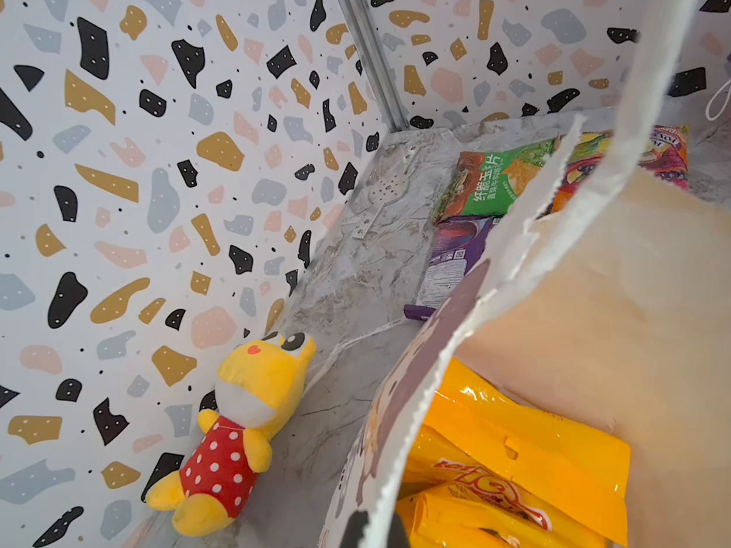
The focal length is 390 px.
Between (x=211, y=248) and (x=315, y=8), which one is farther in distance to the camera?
(x=315, y=8)

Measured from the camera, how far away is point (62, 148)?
382 millimetres

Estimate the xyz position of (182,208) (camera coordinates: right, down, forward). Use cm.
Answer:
(-21.3, -6.9, 47.4)

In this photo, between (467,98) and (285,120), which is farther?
(467,98)

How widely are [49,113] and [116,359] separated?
223 millimetres

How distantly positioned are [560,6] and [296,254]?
48.9 cm

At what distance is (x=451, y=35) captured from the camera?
0.645 m

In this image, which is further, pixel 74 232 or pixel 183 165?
pixel 183 165

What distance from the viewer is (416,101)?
2.471 feet

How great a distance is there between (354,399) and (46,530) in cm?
32.3

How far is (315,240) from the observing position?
64.8 cm

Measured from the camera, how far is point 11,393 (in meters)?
0.354

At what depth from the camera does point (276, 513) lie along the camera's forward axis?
373 mm

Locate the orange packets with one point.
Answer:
[525,492]

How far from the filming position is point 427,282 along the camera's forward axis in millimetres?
449

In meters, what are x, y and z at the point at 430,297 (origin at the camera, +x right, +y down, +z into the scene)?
(0.074, 0.027, 0.437)

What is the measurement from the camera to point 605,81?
1.928 ft

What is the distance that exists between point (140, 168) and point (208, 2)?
20.3 cm
